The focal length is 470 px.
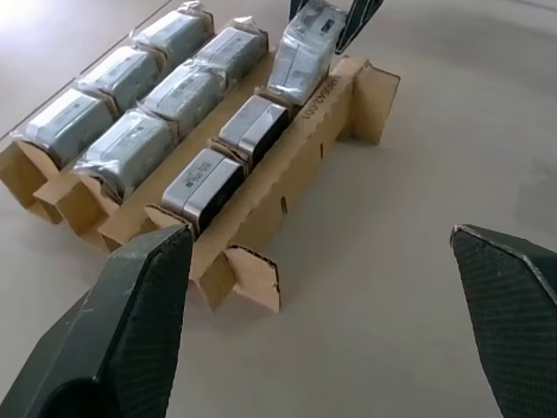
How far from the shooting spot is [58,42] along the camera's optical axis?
0.36 metres

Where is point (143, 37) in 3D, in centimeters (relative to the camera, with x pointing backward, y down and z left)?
(-28.7, -10.6, 8.4)

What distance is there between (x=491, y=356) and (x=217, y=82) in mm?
219

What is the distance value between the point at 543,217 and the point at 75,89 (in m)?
0.28

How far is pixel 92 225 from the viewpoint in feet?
0.82

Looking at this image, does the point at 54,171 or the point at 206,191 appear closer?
the point at 206,191

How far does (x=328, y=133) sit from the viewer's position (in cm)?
27.3

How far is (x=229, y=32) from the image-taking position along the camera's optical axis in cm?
28.7

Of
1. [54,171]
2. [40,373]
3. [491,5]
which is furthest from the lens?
[491,5]

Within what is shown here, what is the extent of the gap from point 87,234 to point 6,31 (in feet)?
0.75

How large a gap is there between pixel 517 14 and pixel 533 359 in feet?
1.28

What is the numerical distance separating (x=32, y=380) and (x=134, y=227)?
0.16m

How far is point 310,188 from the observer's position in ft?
0.92

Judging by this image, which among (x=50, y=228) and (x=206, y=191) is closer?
(x=206, y=191)

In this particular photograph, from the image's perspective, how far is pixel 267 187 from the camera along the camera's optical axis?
0.759 feet

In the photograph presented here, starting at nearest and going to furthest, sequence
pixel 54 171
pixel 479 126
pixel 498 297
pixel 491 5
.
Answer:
pixel 498 297 → pixel 54 171 → pixel 479 126 → pixel 491 5

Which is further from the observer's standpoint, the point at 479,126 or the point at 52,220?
the point at 479,126

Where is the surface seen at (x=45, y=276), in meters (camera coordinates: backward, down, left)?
(-0.245, 0.036, 0.123)

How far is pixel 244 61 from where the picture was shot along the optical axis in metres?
0.28

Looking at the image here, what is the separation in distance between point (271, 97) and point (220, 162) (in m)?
0.05

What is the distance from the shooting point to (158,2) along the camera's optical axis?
0.39 meters

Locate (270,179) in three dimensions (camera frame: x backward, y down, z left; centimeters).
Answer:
(-23.4, -1.5, 0.4)

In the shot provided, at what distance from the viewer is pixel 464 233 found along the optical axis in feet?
0.32
